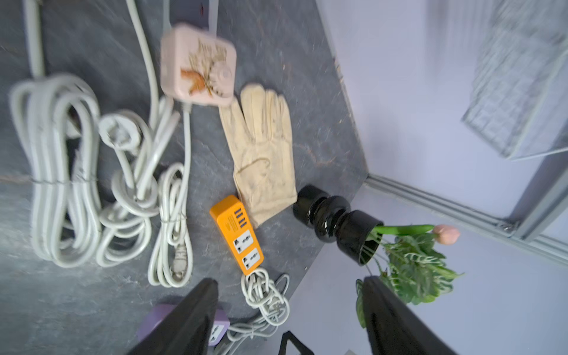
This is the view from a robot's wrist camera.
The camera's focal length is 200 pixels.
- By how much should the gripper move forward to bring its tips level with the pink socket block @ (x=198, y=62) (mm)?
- 147 mm forward.
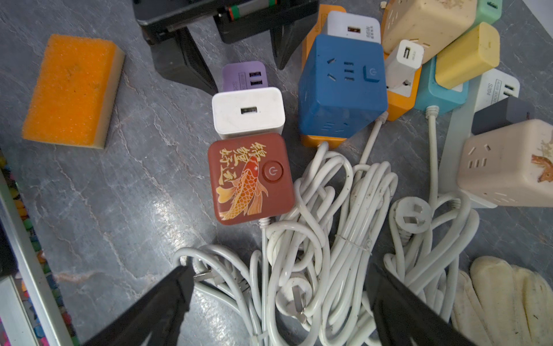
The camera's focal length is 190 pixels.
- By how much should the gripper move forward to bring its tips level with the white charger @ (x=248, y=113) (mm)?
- 84 mm forward.
